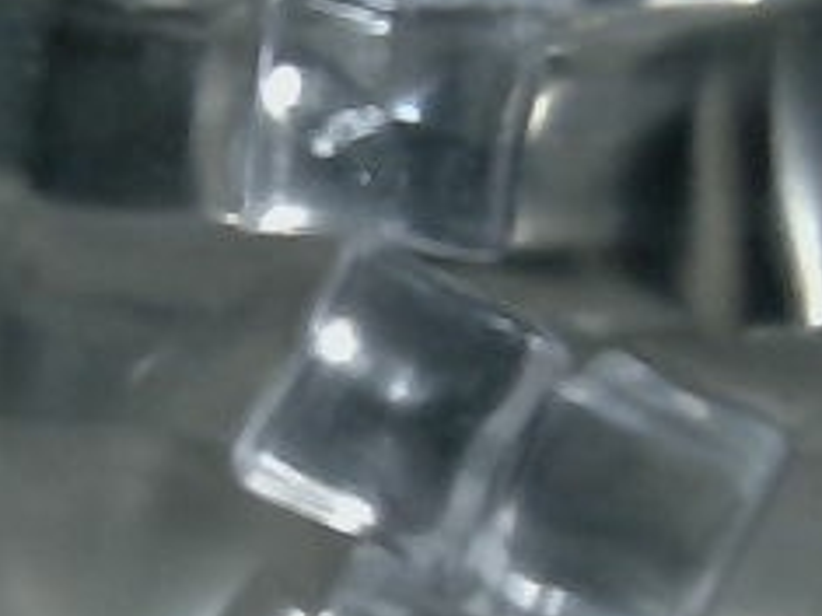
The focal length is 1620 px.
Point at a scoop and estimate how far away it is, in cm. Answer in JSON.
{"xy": [795, 183], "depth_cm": 16.2}
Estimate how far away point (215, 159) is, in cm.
15.8
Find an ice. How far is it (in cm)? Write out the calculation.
Location: (414, 372)
Opposite edges: (326, 522), (467, 288)
Apparent size = sqrt((467 - 326)^2 + (522 - 288)^2) = 273 px
Actual size ≈ 2.5 cm
Distance from the camera = focal length * actual size / apparent size = 1620 * 2.5 / 273 = 14.8 cm
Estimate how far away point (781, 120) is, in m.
0.163
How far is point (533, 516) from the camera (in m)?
0.143
